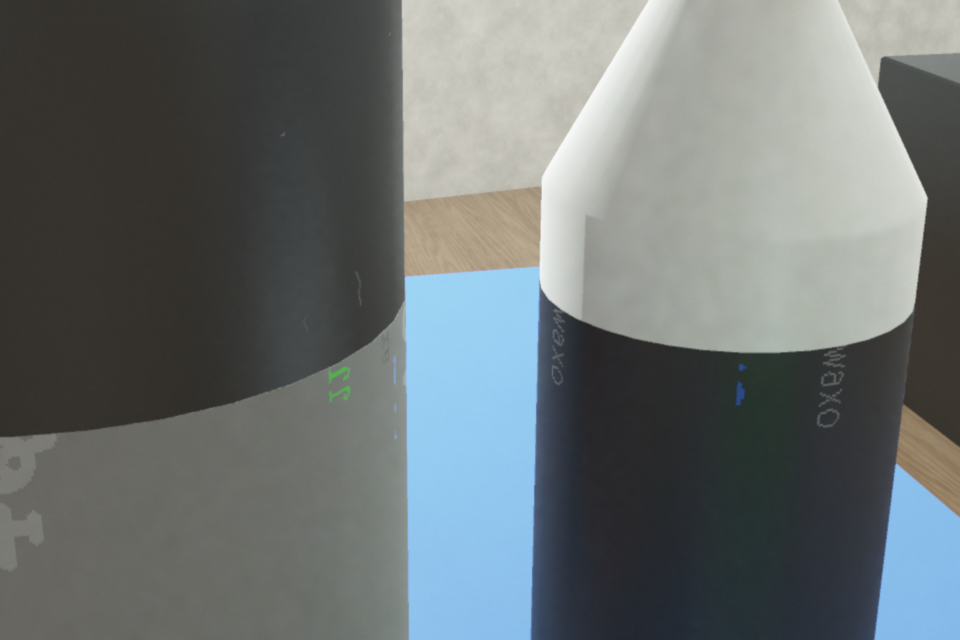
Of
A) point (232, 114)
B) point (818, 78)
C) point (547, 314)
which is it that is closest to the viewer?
point (232, 114)

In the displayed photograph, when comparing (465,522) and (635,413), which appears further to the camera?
(465,522)

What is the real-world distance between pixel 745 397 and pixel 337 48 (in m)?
0.129

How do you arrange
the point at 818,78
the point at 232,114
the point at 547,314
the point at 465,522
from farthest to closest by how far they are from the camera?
the point at 465,522
the point at 547,314
the point at 818,78
the point at 232,114

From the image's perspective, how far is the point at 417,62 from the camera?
3.316 metres

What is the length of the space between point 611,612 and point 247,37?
0.167 metres

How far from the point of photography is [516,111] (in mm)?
3457

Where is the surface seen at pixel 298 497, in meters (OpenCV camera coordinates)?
(-0.018, 0.018, 0.145)

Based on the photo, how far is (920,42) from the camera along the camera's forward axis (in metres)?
3.874

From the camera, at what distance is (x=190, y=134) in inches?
4.96

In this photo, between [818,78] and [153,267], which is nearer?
[153,267]

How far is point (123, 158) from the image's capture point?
0.124 metres

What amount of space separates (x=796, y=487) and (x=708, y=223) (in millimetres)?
50

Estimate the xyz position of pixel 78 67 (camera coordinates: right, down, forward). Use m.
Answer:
(-0.033, -0.021, 0.120)

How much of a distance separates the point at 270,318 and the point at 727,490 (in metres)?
0.133

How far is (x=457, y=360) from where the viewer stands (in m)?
0.542

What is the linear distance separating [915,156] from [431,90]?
1376mm

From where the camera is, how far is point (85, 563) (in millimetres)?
135

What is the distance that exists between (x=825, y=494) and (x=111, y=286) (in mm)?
160

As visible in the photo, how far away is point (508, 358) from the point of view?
1.786 feet

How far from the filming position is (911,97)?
7.371 ft

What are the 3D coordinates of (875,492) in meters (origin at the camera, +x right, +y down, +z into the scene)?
(0.071, 0.031, 0.264)
